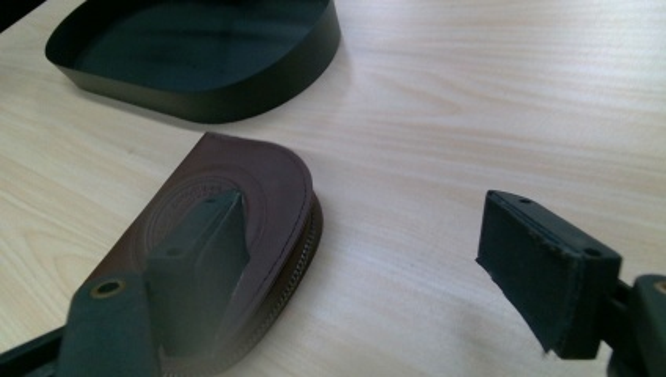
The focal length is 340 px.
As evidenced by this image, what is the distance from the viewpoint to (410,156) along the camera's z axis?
0.603 ft

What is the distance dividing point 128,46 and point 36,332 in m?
0.270

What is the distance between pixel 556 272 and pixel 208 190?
14.2cm

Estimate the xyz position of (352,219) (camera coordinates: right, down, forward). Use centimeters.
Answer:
(1.0, 1.6, 17.2)

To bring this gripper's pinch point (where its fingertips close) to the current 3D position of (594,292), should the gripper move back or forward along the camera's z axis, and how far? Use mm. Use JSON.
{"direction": "back", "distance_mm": 46}

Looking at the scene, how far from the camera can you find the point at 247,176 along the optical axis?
6.43 inches

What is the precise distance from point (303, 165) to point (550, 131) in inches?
4.95

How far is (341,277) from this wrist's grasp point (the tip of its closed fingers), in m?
0.057

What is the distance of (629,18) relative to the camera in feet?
0.653

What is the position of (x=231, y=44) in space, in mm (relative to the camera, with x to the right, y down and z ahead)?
(-84, -120, 284)

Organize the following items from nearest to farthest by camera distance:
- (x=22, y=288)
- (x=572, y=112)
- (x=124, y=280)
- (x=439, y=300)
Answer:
(x=124, y=280)
(x=439, y=300)
(x=572, y=112)
(x=22, y=288)

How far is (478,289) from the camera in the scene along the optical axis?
0.141m

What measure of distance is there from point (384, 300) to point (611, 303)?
9.2 centimetres

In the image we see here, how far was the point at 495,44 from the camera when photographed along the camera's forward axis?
0.214 meters

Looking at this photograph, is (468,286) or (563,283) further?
(468,286)

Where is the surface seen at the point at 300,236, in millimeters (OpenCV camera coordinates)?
(-13, 20, 145)

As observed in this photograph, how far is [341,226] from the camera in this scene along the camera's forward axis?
0.562ft

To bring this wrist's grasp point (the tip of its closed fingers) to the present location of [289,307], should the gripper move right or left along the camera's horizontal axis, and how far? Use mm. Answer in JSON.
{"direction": "left", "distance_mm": 28}

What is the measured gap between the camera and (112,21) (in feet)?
1.202

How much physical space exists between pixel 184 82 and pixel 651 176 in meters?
0.296

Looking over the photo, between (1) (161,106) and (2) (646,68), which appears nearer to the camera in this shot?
(2) (646,68)

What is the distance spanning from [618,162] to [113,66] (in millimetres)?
388

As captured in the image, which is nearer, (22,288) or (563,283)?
(563,283)

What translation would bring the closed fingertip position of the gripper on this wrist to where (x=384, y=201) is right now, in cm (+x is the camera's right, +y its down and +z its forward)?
(1.7, 0.0, 6.1)

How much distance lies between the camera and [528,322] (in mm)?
81

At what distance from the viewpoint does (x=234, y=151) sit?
0.175 metres

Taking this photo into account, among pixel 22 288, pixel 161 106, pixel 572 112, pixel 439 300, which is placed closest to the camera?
pixel 439 300
